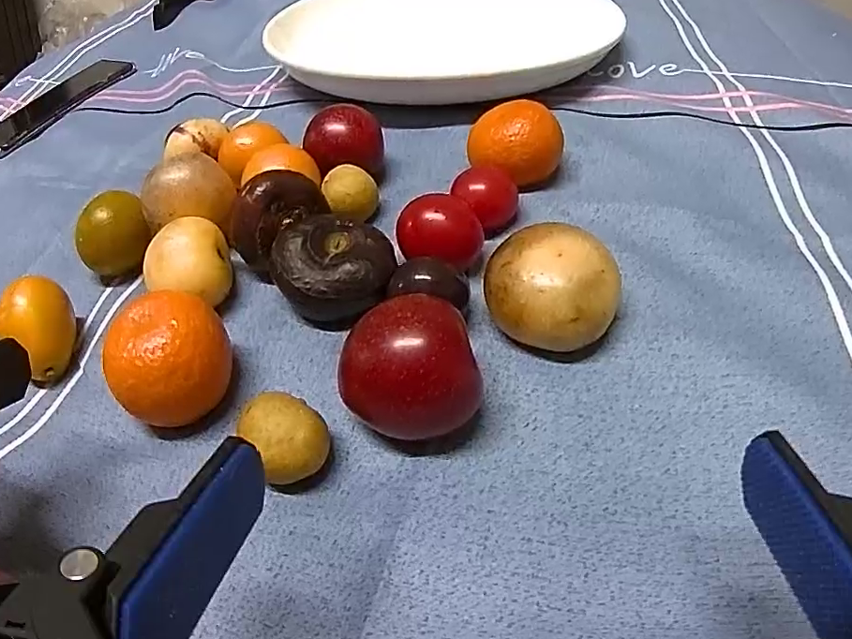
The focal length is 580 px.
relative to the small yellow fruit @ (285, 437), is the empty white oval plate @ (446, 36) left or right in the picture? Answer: Right
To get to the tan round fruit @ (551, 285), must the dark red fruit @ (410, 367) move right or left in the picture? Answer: Right
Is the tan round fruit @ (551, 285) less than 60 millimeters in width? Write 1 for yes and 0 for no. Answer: 1
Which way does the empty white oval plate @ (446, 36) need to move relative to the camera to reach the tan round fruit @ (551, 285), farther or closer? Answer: Closer
